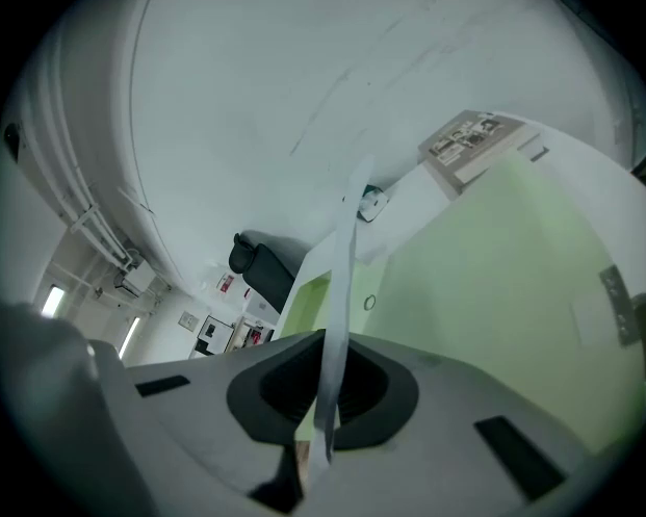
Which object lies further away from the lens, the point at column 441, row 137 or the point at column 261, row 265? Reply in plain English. The point at column 261, row 265, by depth.
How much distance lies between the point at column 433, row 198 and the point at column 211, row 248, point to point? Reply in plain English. Around 149.6 cm, point to point.
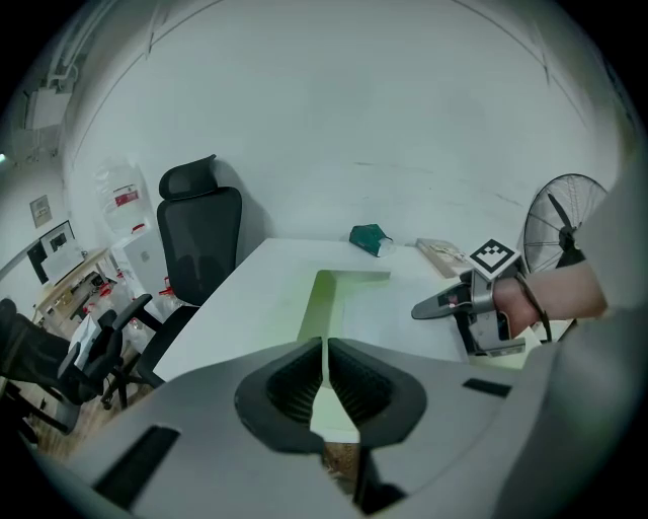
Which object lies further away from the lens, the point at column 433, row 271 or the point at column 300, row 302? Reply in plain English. The point at column 433, row 271, by depth.
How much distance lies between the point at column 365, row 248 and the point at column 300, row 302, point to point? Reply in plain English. Around 34.8 cm, point to point.
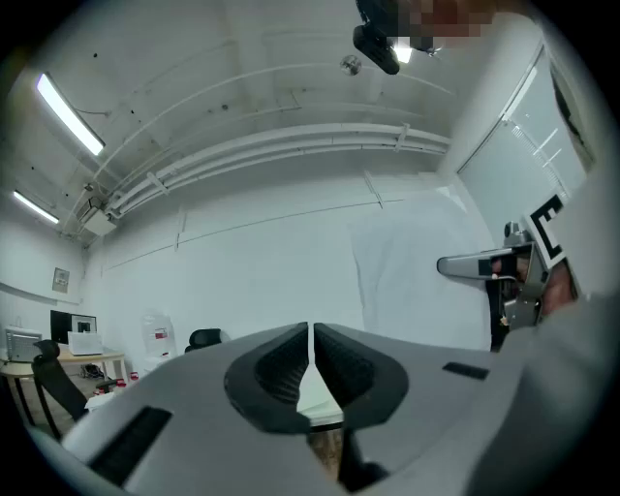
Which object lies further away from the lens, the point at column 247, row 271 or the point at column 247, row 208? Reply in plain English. The point at column 247, row 208, by depth.
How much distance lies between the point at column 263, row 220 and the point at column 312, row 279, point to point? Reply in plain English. Around 83.7 cm, point to point.
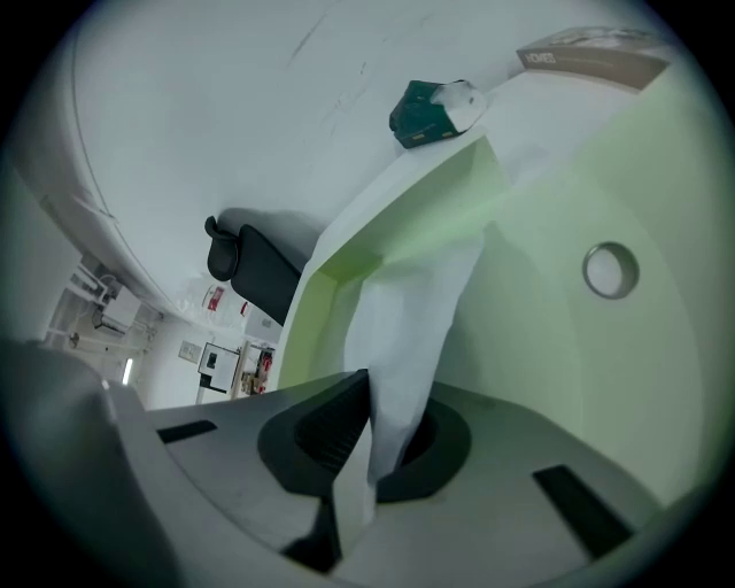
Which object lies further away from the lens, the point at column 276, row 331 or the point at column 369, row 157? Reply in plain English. The point at column 276, row 331, by depth.
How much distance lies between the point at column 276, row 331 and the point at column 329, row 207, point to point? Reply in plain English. Around 102.3 cm, point to point.
